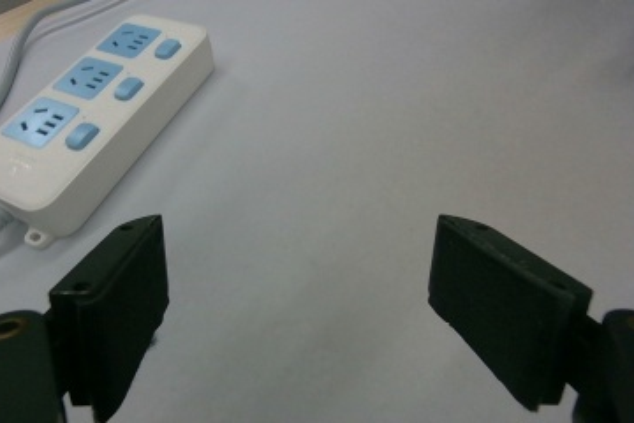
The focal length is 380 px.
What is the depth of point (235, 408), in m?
0.157
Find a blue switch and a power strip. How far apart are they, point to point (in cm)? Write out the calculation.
Blue switch: pixel (83, 133), depth ≈ 20.9 cm
Power strip: pixel (50, 163), depth ≈ 20.2 cm
Gap across the image ≈ 2.3 cm
Depth gap = 20.9 - 20.2 = 0.7 cm
Straight-line distance = √(gap across the image² + depth gap²) = √(2.3² + 0.7²) = 2.4 cm
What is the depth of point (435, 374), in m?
0.158
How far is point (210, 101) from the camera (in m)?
0.266
